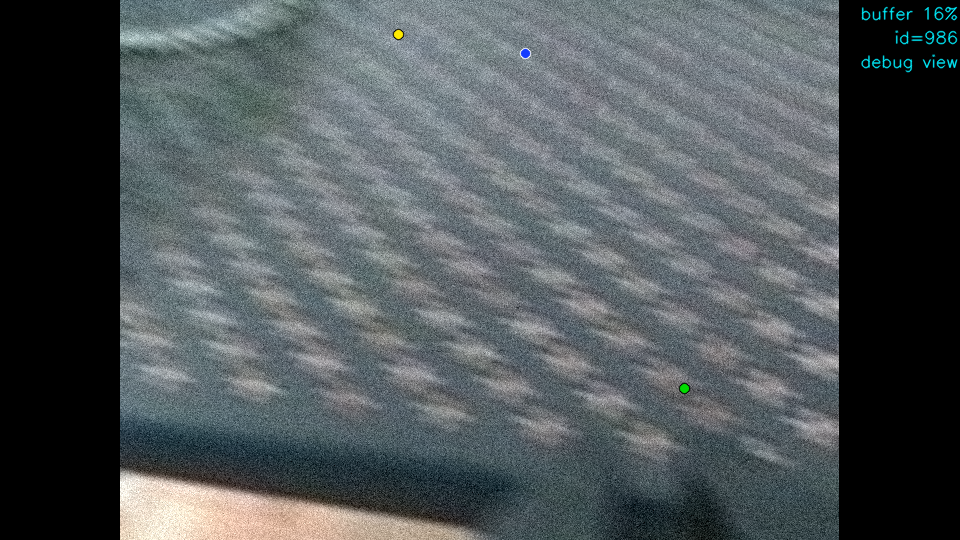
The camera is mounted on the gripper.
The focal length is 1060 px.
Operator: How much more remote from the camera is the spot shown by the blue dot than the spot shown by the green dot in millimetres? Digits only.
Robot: 109
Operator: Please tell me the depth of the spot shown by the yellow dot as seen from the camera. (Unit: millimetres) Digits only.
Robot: 289
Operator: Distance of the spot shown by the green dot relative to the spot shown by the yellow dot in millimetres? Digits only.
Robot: 160
